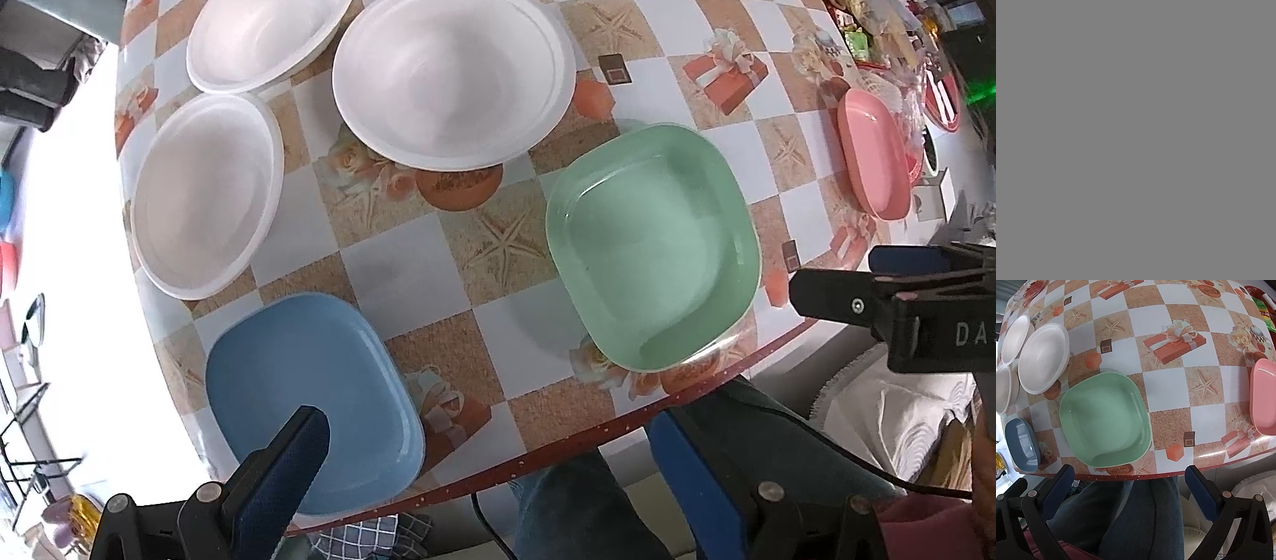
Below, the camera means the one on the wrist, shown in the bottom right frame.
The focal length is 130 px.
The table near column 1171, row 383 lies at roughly eight inches from the camera.
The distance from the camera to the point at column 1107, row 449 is nine inches.
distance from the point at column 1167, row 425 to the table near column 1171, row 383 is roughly three inches
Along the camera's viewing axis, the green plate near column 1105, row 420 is nine inches out.
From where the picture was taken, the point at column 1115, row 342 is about eight inches away.
